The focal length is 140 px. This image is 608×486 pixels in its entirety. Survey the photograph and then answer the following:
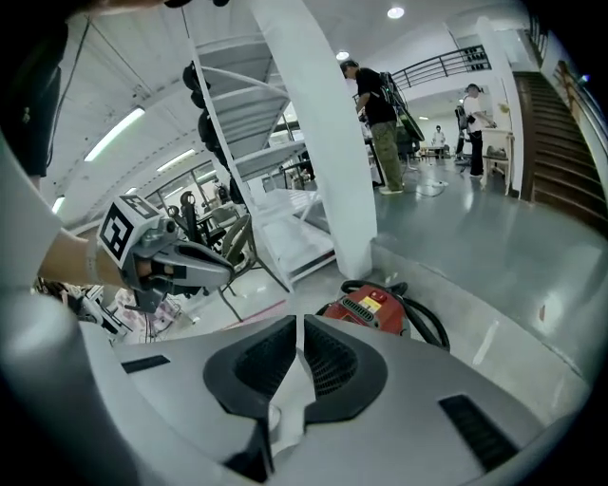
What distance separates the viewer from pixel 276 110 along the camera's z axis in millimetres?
976

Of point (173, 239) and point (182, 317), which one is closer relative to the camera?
point (173, 239)

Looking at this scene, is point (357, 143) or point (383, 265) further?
point (383, 265)

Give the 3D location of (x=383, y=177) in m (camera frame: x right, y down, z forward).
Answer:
(1.185, -0.956, 1.827)

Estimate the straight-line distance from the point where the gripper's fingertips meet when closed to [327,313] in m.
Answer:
0.396

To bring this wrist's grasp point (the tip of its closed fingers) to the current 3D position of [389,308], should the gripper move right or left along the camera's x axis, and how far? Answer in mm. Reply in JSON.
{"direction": "right", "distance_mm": 282}

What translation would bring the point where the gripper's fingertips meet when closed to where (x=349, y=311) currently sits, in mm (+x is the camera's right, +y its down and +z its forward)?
(149, 155, 292)

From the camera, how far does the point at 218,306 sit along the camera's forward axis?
1.236 meters

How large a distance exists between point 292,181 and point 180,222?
8.117 feet

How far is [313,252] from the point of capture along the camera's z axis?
121.7cm

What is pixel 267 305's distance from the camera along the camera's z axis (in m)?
1.111

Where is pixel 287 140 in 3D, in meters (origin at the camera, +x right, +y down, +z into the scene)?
(-0.522, -3.631, 4.382)

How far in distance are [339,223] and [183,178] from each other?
5.089 meters

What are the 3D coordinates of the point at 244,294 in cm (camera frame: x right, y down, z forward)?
(-55.6, 49.8, 128.5)

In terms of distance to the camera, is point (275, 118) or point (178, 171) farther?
point (178, 171)

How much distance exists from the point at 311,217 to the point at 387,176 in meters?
1.083

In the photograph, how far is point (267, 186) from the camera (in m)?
4.113

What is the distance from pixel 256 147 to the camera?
1.822m

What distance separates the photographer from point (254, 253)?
1.037m

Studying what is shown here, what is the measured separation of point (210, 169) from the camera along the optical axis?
374.6 centimetres

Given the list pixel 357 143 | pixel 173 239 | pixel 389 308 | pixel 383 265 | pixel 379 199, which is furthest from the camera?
pixel 379 199

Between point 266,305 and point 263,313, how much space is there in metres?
0.082

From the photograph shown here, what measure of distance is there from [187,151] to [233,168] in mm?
3373

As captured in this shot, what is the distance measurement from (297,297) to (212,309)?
0.891 meters

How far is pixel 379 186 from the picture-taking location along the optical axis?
6.378ft

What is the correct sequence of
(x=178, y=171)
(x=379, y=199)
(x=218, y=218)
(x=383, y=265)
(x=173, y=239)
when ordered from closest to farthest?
1. (x=173, y=239)
2. (x=383, y=265)
3. (x=379, y=199)
4. (x=218, y=218)
5. (x=178, y=171)

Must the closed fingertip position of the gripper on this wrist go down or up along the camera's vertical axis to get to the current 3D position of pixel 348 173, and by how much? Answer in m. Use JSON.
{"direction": "up", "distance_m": 0.439}
